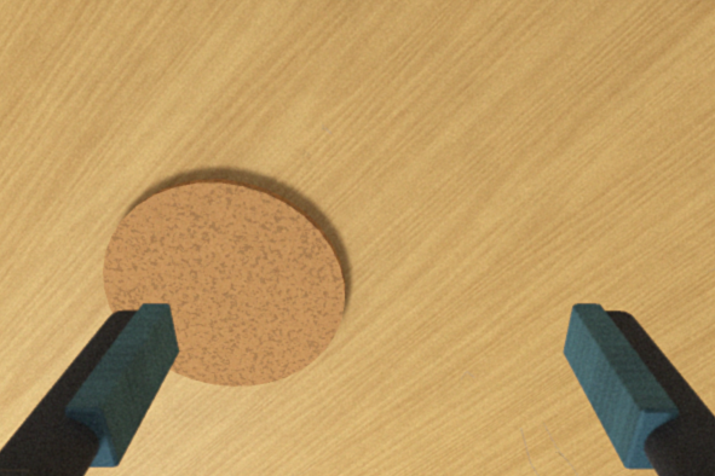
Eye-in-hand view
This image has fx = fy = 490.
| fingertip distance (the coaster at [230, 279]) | 9 cm |
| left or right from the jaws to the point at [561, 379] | right |
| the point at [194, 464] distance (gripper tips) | 17 cm |
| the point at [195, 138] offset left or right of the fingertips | 6 cm left |
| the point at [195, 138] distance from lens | 16 cm |
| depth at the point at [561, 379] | 21 cm |
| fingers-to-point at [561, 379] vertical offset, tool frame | 8 cm down |
